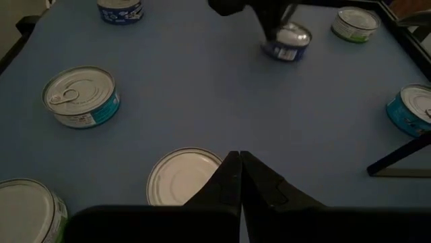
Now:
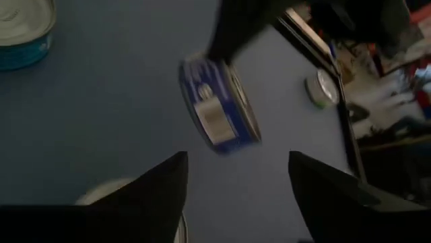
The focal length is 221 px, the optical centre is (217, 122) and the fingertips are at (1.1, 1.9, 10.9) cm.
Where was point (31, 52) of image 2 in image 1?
[110, 106]
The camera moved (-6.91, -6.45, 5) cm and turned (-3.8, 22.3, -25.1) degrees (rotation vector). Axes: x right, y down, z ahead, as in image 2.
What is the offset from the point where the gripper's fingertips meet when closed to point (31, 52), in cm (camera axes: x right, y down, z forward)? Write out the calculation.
Same point in image 1: (110, 106)
Lens distortion: small
Without the rotation = (110, 106) rotated by (3.8, -22.3, 25.1) degrees = (1, 1)
Shift in y = 1 - 52 = -51 px
Pixels from centre = 1 - 122 = -121 px
Depth = (focal length * move down - pixels from centre * move ahead) / shift = (221 * (-6.45) - (-121) * 5) / (-51) = (-1425.45 - (-605)) / (-51) = -820.45 / (-51) = 16.1 cm
Right of the camera: about -13.7 cm
Down from the camera: about -5.2 cm
Offset = (right, down, depth) - fingertips = (-13.7, -5.2, 16.1) - (1.1, 1.9, 10.9) = (-14.8, -7.1, 5.2) cm
Is that point where the fingertips would close? no
